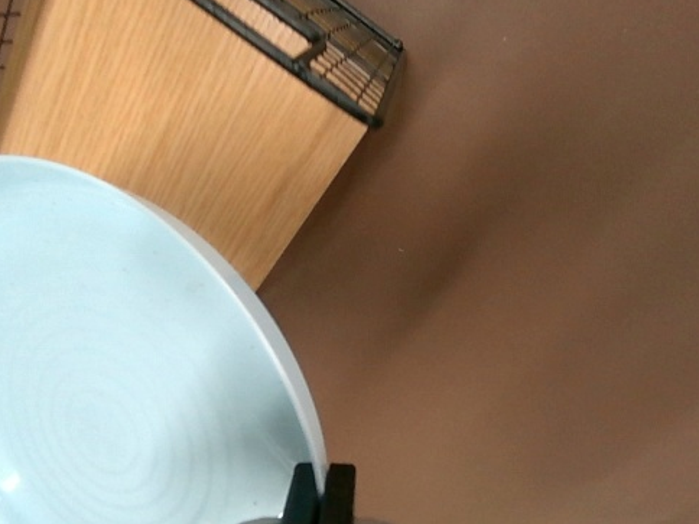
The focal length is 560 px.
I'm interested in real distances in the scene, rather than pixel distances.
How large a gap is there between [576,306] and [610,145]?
0.14 m

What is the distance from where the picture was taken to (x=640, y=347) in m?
0.47

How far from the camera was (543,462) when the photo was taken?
0.54m

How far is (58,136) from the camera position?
0.956ft

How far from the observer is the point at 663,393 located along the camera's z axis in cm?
48.8

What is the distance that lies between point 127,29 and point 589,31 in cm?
28.8

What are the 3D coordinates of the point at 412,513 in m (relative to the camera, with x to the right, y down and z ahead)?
(0.069, 0.275, 0.593)

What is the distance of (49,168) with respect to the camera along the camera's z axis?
15.1 cm

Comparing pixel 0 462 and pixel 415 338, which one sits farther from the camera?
pixel 415 338

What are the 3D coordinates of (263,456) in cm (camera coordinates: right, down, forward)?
(-2.7, 6.0, 17.0)

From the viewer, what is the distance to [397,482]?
576 mm

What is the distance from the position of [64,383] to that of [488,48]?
33.3 centimetres

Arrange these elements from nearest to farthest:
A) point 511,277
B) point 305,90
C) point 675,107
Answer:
point 305,90 < point 675,107 < point 511,277

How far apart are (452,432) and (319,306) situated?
18.5 cm

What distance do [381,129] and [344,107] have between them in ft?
0.83

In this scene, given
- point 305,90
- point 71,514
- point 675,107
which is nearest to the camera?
point 71,514

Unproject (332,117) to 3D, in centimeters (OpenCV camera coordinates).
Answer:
(-0.8, -6.7, 26.4)

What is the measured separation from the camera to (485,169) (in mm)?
423

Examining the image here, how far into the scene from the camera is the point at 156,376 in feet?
0.59

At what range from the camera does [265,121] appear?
0.27 metres

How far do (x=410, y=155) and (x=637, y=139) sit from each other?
0.16 m

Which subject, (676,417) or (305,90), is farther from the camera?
(676,417)

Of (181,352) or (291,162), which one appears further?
(291,162)
